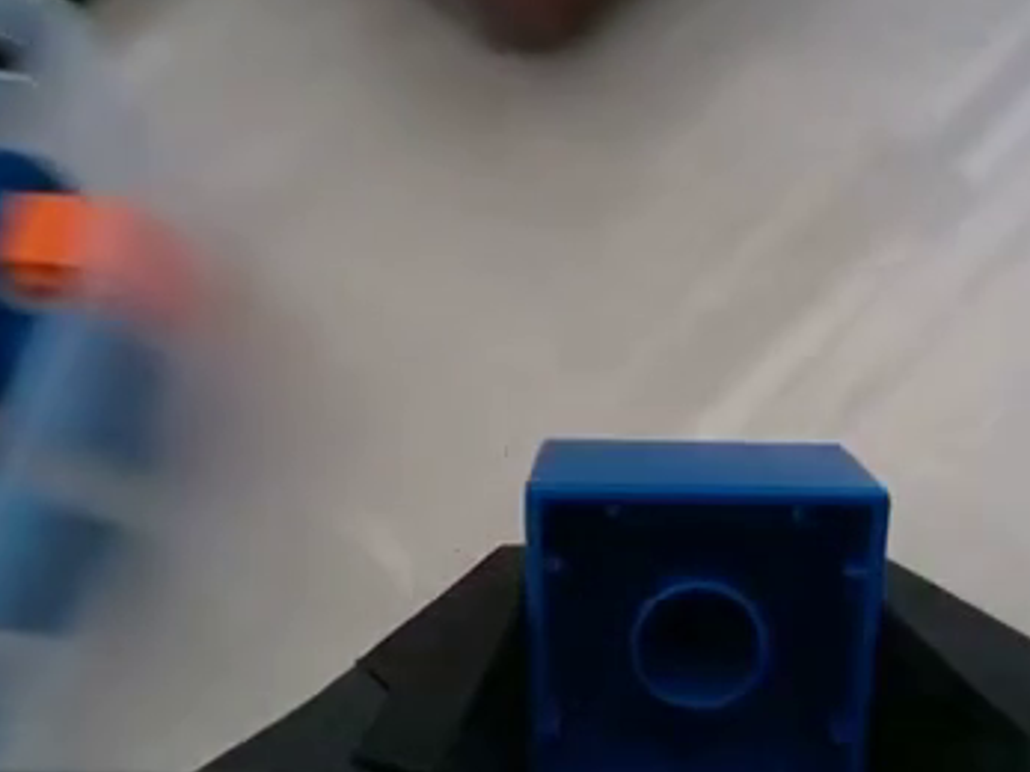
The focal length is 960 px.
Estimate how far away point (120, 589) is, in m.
0.241
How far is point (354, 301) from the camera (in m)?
0.256
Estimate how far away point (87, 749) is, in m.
0.230
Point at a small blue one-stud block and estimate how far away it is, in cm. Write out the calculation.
Location: (704, 541)
Edges: (528, 620), (872, 631)
Size in pixels = sqrt((872 - 528)**2 + (631 - 620)**2) = 344 px
Real size ~ 3.0 cm
Distance = focal length * real size / size in pixels = 960 * 3.0 / 344 = 8.4 cm
